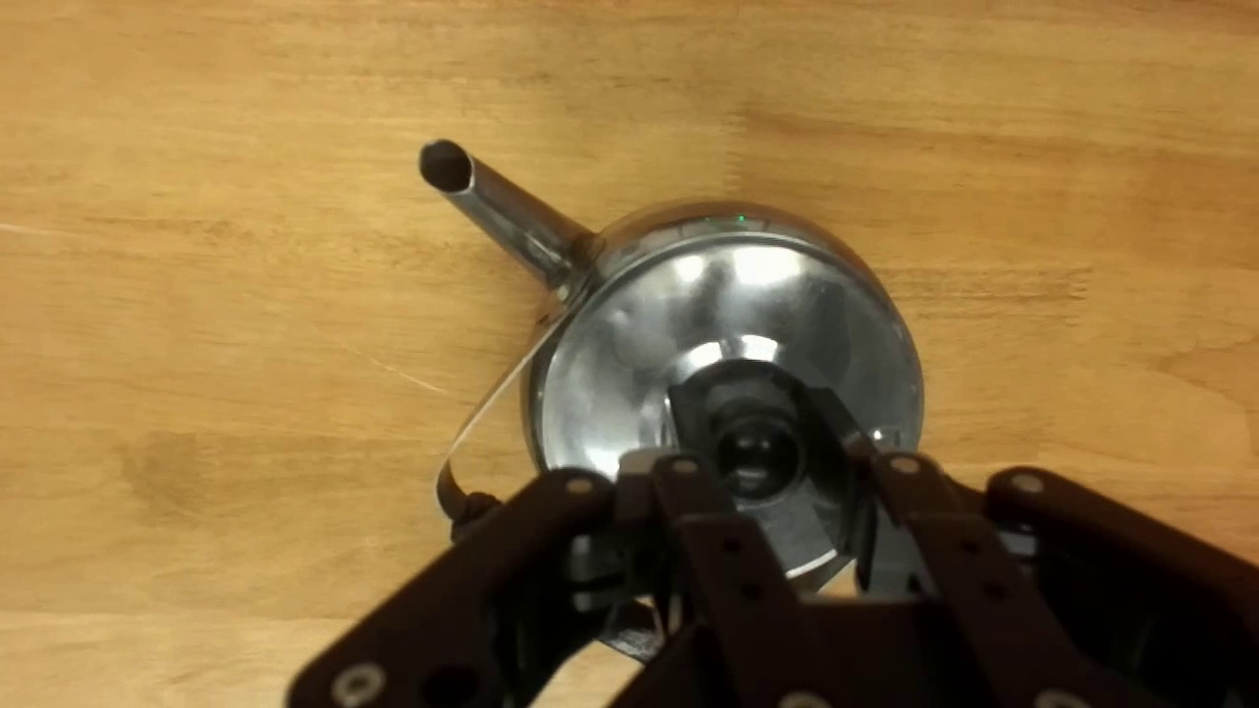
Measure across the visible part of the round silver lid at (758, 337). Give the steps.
Actual size ≈ 8.8 cm
Edge pixels: (536, 358), (903, 324)
Apparent size = √((903 - 536)² + (358 - 324)²) = 369 px
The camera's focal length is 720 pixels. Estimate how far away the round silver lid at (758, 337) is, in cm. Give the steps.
Depth = focal length × actual size / apparent size = 720 × 8.8 / 369 = 17.2 cm
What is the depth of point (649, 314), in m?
0.164
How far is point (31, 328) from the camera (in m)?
0.245
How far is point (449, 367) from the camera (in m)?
0.253
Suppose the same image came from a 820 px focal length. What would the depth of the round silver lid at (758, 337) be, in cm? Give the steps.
Depth = focal length × actual size / apparent size = 820 × 8.8 / 369 = 19.6 cm
